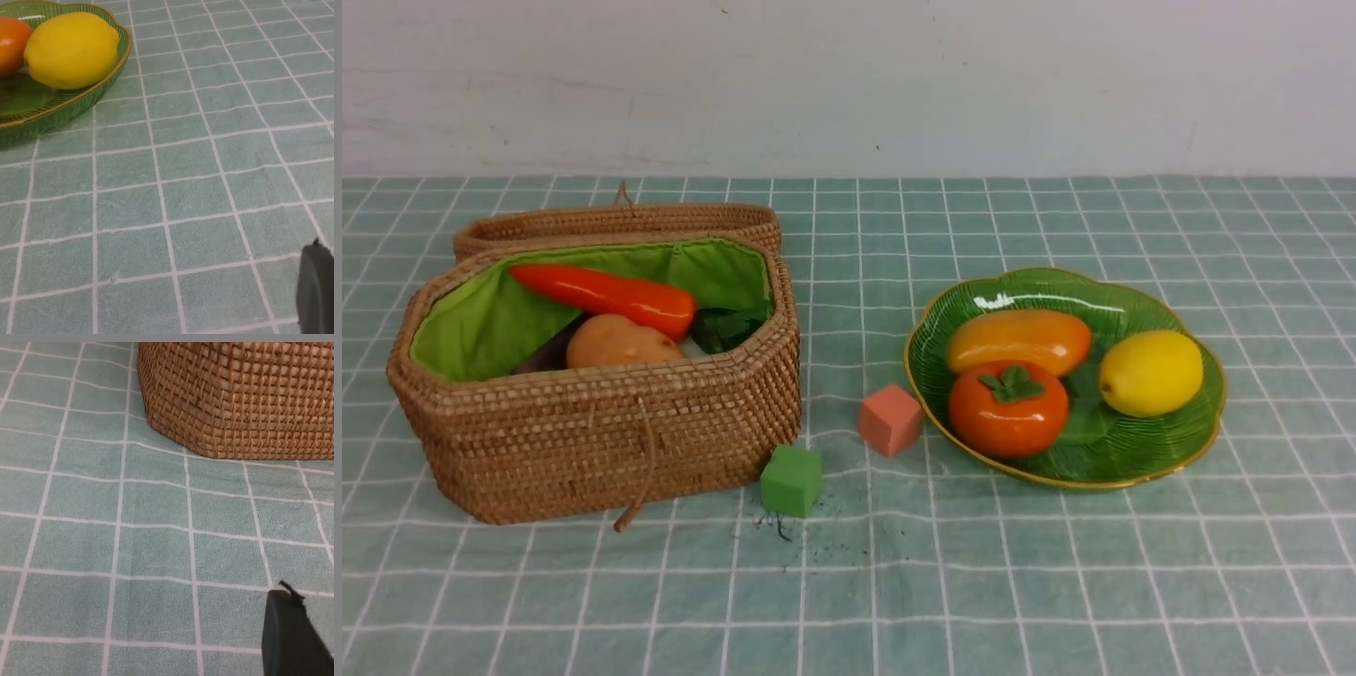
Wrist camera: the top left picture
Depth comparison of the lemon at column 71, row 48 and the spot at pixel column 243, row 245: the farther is the lemon at column 71, row 48.
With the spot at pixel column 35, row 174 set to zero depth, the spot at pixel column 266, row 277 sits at -0.086 m.
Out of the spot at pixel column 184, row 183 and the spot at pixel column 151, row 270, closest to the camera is the spot at pixel column 151, row 270.
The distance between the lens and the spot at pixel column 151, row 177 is 0.315 m.
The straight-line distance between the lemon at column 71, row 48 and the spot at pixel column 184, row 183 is 0.159 m.
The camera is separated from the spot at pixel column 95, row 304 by 0.242 m.
